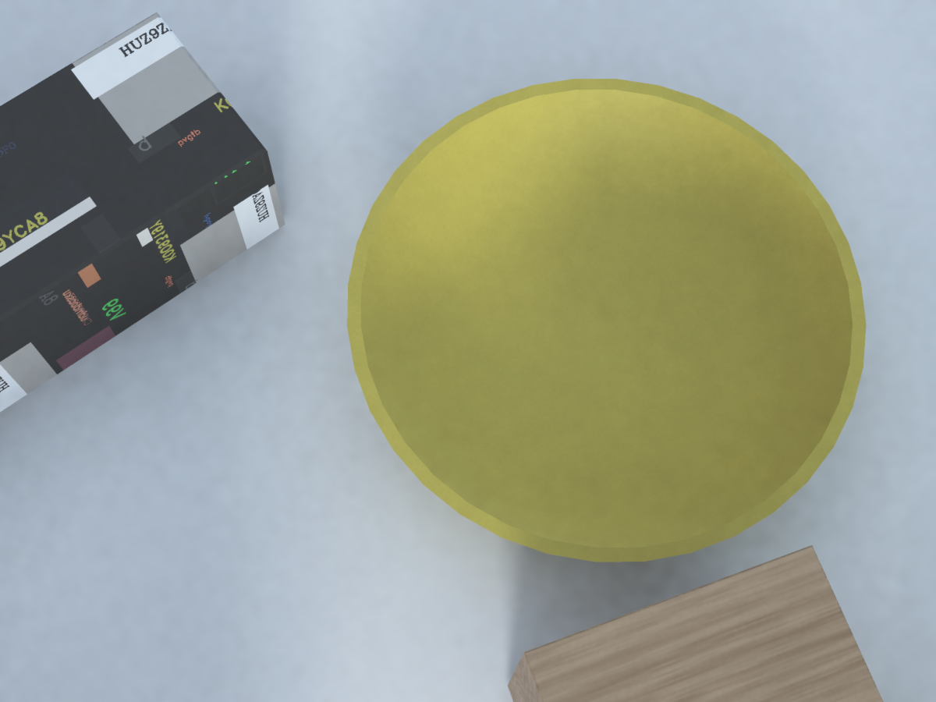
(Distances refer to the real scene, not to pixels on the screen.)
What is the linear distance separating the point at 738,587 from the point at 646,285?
97 mm

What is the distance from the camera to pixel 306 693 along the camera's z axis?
11.46 inches

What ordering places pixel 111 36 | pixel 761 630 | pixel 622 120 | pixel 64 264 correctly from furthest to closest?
1. pixel 111 36
2. pixel 622 120
3. pixel 64 264
4. pixel 761 630

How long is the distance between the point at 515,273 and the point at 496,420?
0.037 metres

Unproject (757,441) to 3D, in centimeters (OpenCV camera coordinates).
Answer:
(6.5, 2.0, 30.0)

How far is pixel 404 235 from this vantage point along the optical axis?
30.9cm

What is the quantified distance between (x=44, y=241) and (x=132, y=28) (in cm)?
5.4

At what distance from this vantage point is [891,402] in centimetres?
31.7

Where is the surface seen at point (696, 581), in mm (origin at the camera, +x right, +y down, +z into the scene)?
(51, 52, 301)

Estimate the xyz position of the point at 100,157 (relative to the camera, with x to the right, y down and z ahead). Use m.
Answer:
(-0.079, -0.042, 0.290)

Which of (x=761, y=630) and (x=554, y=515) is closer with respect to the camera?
(x=761, y=630)

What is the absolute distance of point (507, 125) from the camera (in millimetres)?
316

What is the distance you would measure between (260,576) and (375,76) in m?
0.130

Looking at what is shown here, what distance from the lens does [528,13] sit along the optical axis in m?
0.351

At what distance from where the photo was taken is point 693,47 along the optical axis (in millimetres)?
348

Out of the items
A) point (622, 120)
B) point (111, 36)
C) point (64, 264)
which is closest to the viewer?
point (64, 264)

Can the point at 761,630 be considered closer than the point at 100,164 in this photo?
Yes

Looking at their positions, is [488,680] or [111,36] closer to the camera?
[488,680]

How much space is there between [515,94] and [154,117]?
0.271 feet

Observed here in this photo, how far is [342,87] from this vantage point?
342 millimetres

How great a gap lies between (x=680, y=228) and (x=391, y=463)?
8.9cm

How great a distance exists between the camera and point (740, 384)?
31.1 centimetres

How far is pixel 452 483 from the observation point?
0.285 meters
